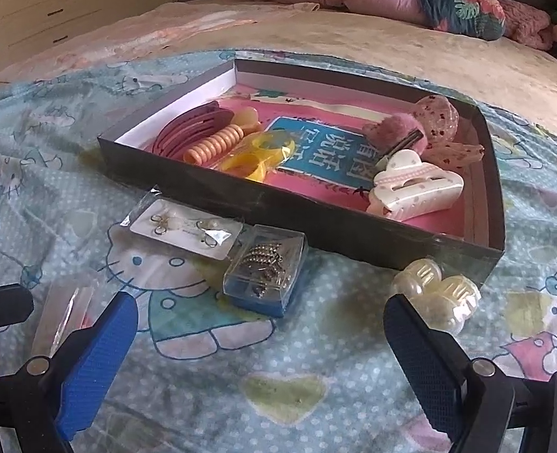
The scene depth at pixel [15, 332] is 5.9 inches.
Relative to the camera, pixel [150, 255] sits at a depth of 7.6 inches.
In camera coordinates, pixel [302, 339] has a depth of 6.1 inches.
